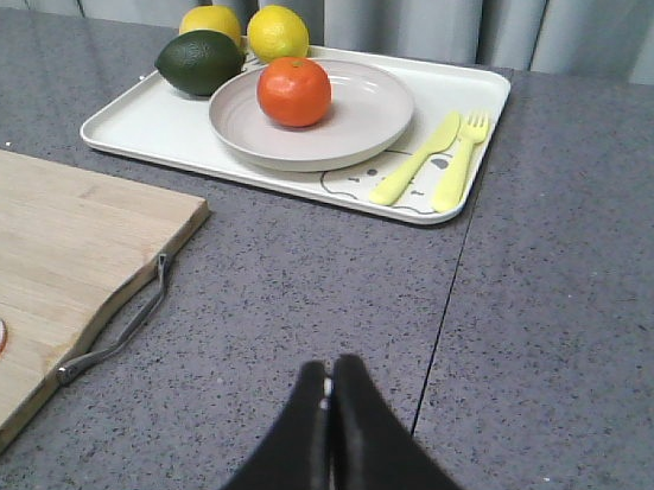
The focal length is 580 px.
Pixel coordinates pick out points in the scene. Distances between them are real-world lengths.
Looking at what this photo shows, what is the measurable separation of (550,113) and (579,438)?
36.5 centimetres

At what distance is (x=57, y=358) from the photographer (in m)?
0.359

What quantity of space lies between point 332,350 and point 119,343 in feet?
0.457

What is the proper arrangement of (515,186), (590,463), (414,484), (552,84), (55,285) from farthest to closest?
(552,84)
(515,186)
(55,285)
(590,463)
(414,484)

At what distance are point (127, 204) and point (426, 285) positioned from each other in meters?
0.247

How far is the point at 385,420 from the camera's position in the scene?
0.088m

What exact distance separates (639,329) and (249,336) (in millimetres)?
254

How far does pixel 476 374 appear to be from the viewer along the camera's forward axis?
360mm

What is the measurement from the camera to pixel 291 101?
1.770 ft

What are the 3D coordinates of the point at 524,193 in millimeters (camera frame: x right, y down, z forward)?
(166, -43, 493)

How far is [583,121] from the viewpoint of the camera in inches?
22.67

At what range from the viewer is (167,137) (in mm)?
573

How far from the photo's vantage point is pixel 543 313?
39.5 cm

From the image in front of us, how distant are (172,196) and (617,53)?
506 millimetres

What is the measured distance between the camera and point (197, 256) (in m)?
0.448

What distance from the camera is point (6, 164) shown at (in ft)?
1.716

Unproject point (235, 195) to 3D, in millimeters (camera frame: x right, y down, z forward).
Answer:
(-79, -43, 505)

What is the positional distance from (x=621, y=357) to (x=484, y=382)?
0.089 metres

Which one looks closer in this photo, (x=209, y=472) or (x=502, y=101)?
(x=209, y=472)

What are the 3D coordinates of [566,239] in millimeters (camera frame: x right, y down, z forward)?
(184, -5, 450)

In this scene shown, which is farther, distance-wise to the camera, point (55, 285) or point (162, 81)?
point (162, 81)

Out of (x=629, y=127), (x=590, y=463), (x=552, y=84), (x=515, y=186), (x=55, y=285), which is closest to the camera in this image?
(x=590, y=463)
